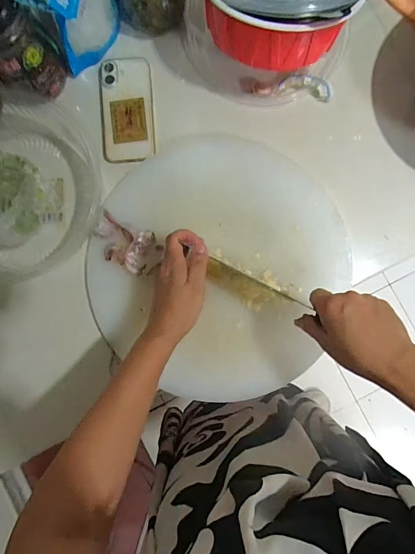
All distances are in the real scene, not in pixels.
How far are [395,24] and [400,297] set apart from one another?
3.169ft

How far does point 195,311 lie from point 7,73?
0.383 m

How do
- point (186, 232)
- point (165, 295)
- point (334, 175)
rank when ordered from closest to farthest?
point (165, 295), point (186, 232), point (334, 175)

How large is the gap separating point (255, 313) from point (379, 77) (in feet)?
1.276

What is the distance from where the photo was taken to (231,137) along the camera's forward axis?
525mm

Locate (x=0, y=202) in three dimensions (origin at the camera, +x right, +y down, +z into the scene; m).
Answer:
(-0.256, -0.092, 0.448)

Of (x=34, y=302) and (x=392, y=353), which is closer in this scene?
(x=392, y=353)

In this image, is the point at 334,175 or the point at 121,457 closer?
the point at 121,457

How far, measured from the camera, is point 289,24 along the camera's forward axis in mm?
400

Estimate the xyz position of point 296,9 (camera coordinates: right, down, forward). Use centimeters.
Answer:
(10.0, -30.1, 40.7)

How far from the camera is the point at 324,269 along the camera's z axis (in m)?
0.504

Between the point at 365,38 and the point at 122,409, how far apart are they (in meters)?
0.593

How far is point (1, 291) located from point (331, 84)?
560 millimetres

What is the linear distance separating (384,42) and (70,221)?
0.526 meters

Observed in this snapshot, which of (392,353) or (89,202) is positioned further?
(89,202)

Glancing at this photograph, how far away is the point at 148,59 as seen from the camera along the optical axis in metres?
0.523

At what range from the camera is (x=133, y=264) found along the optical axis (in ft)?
1.624

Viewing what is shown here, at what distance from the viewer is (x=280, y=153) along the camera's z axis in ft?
1.676

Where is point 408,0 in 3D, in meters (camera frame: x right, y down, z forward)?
(0.287, -0.395, 0.516)

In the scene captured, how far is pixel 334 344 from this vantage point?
0.370 m

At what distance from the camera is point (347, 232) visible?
19.85 inches

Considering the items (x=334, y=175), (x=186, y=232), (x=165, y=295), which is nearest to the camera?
(x=165, y=295)

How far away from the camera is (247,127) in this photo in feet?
1.708
